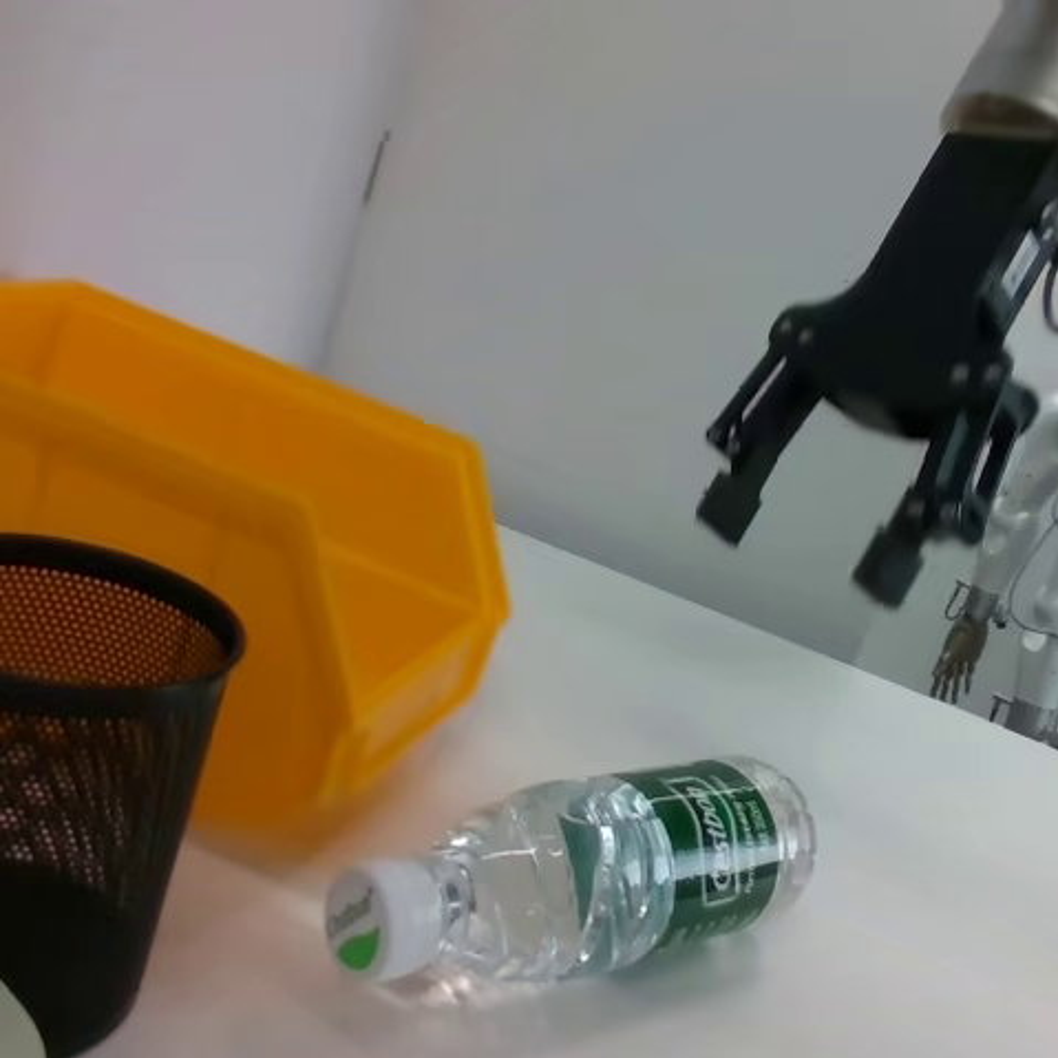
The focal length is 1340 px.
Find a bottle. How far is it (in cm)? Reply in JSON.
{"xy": [577, 886], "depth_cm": 39.5}
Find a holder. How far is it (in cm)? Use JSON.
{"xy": [89, 798], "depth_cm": 30.4}
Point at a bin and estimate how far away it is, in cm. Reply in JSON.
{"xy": [268, 533], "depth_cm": 39.8}
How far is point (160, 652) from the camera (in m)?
0.354
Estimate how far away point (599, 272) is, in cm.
83.8
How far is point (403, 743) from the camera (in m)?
0.472
